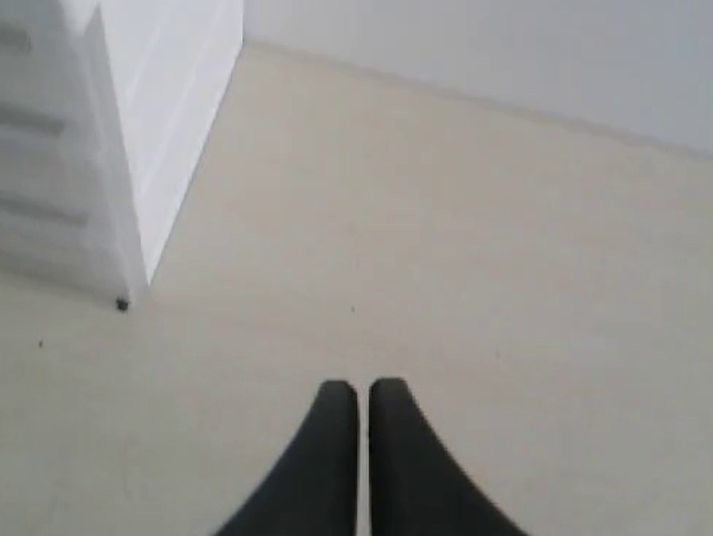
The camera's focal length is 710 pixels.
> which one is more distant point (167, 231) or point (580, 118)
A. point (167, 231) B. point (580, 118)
B
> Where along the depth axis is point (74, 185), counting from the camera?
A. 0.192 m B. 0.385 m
B
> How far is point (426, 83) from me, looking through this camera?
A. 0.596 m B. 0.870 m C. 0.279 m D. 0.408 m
A
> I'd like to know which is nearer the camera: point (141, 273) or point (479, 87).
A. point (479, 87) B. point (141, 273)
B
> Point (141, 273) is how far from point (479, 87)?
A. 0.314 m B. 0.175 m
A
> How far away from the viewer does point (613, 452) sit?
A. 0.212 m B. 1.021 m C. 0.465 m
C
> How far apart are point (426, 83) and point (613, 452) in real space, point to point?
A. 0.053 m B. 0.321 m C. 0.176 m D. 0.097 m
B
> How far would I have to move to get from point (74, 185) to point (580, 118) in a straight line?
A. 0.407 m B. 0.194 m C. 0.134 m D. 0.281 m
A
